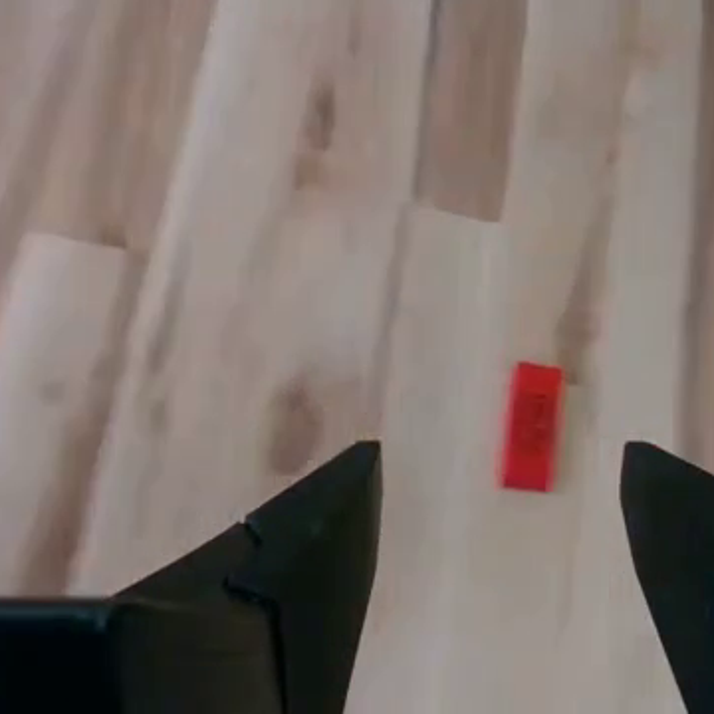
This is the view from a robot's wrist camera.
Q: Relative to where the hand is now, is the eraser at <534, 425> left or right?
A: Right
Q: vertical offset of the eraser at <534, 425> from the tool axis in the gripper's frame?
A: 56 mm down
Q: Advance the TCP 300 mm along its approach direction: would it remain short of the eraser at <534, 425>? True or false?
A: False
